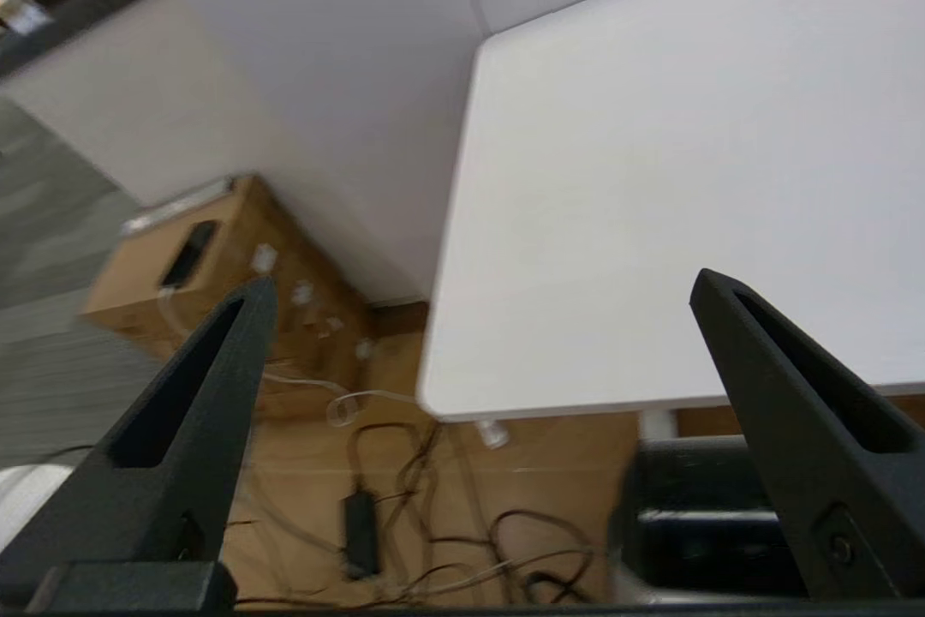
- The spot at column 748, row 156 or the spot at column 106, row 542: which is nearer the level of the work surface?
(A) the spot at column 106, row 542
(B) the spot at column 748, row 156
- B
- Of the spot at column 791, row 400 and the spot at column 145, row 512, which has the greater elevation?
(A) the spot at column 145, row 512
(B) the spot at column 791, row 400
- A
